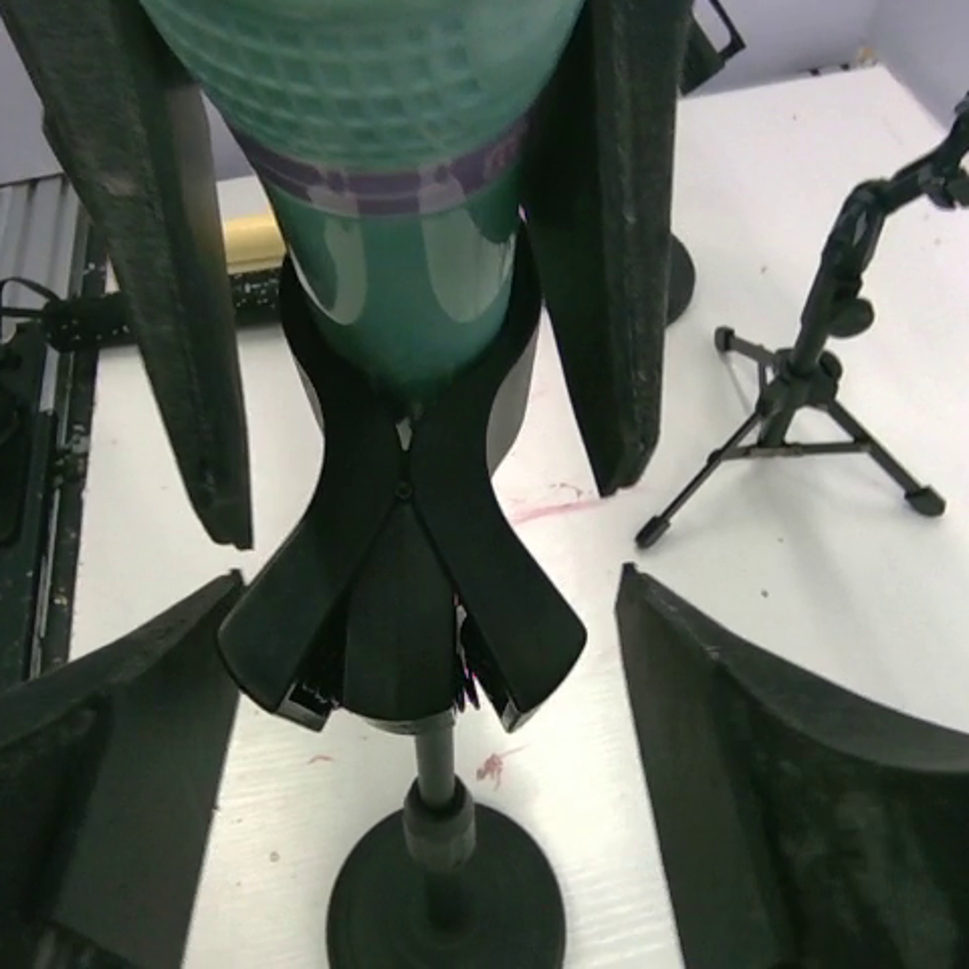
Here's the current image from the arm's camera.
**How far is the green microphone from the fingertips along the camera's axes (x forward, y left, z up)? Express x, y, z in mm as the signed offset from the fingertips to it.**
[-76, 3, 55]

